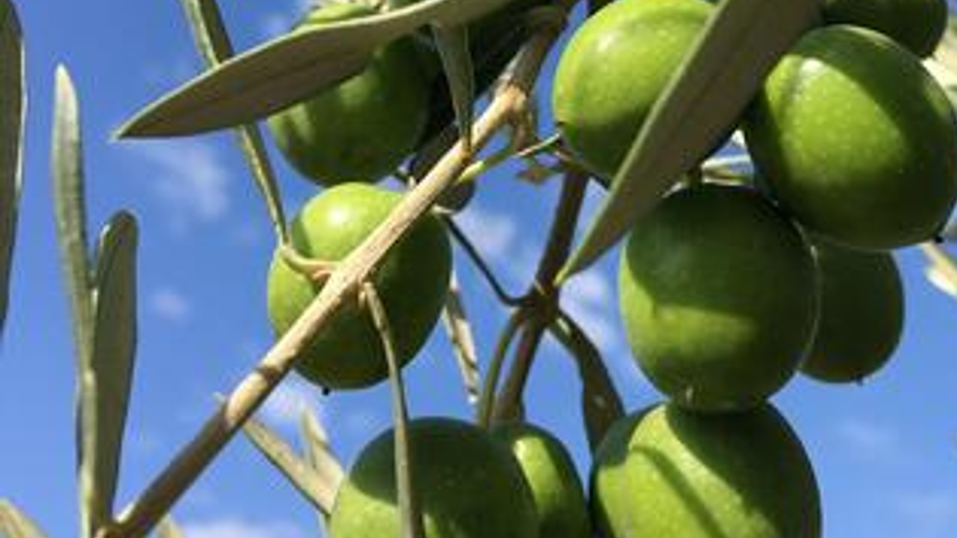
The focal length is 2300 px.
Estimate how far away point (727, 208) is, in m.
0.228
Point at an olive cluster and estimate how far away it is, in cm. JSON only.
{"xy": [697, 244], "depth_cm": 22.7}
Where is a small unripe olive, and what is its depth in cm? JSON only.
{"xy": [451, 524], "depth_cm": 22.9}
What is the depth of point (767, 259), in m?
0.226
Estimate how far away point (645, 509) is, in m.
0.239
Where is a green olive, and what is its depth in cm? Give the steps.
Location: (858, 141)
Endpoints: (788, 53), (934, 235)
Apparent span = √((934 - 788)² + (235 - 53)²) = 233 px
Real span ≈ 2.3 cm
Depth = focal length × real span / apparent span = 2300 × 2.3 / 233 = 22.7 cm
